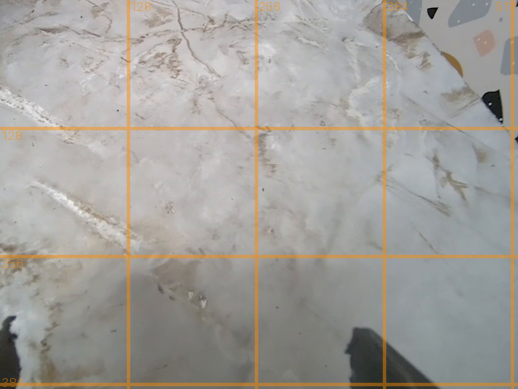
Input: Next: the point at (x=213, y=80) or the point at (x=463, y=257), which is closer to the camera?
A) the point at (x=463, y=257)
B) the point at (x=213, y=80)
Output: A)
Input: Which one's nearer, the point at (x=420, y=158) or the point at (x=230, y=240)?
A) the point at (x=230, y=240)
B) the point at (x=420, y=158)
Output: A)
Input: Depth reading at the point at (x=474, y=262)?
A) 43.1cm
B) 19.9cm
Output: B)
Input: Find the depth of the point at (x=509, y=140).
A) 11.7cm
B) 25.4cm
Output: B)
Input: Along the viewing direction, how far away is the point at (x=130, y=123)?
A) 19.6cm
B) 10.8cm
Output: A)
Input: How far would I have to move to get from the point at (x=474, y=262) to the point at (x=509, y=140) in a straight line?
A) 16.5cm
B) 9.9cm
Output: B)
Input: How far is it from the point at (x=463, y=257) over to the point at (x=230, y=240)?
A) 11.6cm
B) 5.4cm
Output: A)
